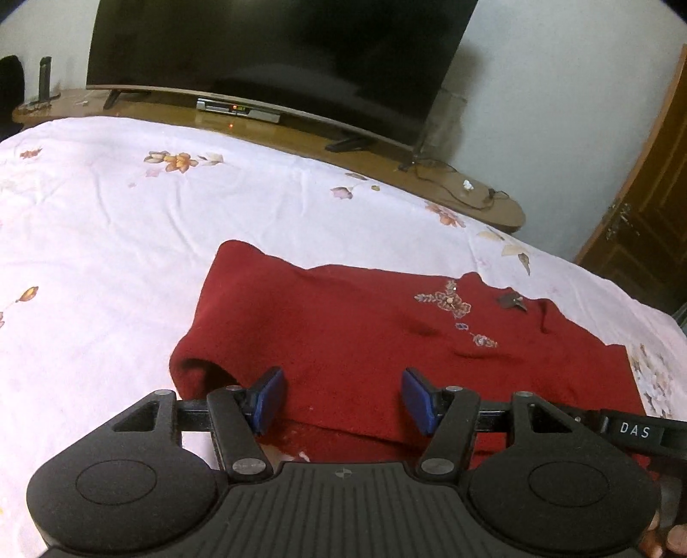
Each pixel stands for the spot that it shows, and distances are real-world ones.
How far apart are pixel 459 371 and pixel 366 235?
0.20 m

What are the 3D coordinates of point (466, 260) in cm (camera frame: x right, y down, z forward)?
(16.1, -4.6, 40.2)

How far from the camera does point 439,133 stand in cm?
93.7

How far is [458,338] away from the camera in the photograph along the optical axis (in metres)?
0.26

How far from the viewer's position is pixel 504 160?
1069 millimetres

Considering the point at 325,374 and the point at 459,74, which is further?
the point at 459,74

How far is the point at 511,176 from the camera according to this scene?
110.4 cm

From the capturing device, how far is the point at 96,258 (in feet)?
0.67

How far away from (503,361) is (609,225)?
4.325ft

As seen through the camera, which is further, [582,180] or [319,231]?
[582,180]

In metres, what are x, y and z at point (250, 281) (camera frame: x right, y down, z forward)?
(-0.055, -0.008, 0.183)

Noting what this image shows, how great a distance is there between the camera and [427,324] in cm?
24.2

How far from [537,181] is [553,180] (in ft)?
0.26

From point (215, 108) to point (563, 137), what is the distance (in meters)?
1.29

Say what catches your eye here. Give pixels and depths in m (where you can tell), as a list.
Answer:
- set-top box (238,110): 0.824 m
- dark red garment (365,326): 0.212 m
- large dark television (279,47): 0.688 m
- wooden door (653,193)
- long wooden cabinet (301,133): 0.855 m
- white floral bedsheet (129,236): 0.234 m

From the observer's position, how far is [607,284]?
59.2 centimetres

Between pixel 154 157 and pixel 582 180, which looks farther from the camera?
pixel 582 180

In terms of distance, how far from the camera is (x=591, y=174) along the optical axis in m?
1.01
